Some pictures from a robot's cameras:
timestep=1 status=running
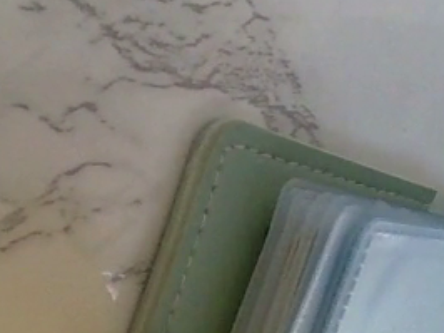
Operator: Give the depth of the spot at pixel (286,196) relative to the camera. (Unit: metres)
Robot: 0.095 m.
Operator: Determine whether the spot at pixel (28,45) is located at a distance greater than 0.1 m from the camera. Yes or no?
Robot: No.
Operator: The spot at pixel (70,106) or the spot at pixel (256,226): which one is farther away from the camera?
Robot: The spot at pixel (256,226).
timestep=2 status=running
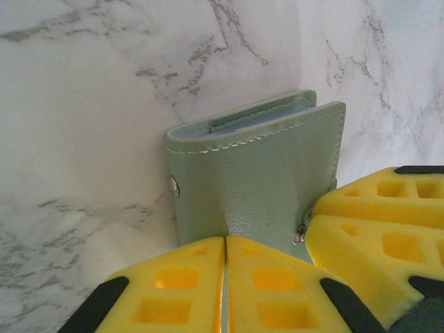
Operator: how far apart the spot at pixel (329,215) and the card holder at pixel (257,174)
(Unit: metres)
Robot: 0.042 m.
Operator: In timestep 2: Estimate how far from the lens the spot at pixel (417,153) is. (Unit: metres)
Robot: 0.301 m.
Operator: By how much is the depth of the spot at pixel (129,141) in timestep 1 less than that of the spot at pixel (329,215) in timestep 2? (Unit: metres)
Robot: 0.026 m.
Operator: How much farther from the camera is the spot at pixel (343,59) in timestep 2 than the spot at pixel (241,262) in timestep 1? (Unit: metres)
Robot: 0.042 m.
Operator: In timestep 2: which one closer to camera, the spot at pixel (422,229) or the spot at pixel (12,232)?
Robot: The spot at pixel (12,232).
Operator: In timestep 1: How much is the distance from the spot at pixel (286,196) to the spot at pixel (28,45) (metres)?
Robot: 0.043 m.
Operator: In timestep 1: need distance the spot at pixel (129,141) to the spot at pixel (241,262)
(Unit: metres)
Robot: 0.027 m.
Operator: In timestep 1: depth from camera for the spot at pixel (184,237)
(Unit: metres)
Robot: 0.090 m.
